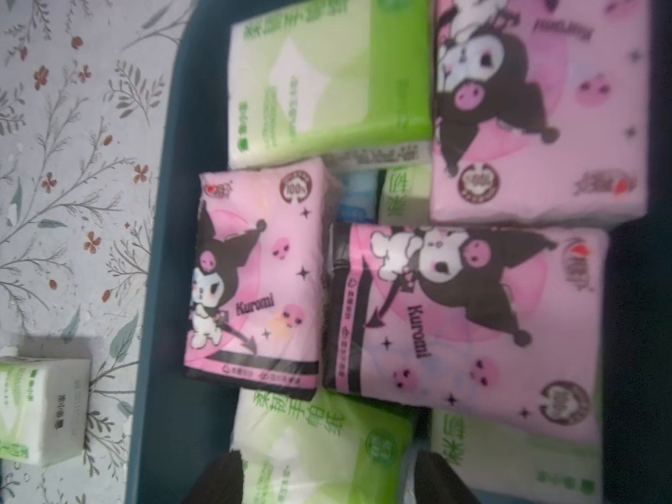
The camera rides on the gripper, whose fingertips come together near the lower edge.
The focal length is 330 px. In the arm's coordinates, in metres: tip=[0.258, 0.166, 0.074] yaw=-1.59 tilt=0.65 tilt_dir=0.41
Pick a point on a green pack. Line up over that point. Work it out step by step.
Green pack: at (319, 488)
Where the gripper would land: (353, 440)
Gap right in the picture ≈ -0.013 m
Gap up in the picture ≈ -0.017 m
Picture right, in the arm's axes = (cos(yaw), sin(yaw)) = (cos(-1.59), sin(-1.59)) = (-0.019, -1.000)
Picture up, in the arm's axes = (-sin(yaw), cos(yaw)) = (1.000, -0.019)
Move = gap right × picture right + gap up × picture up = -0.013 × (-0.019, -1.000) + (-0.017) × (1.000, -0.019) = (-0.017, 0.013) m
Target = tip + move = (0.258, 0.166) + (-0.017, 0.013) = (0.241, 0.179) m
Length of the move = √((-0.017)² + 0.013²) = 0.021 m
Lined up to begin with (within 0.02 m)? 0.021 ≥ 0.02, so no
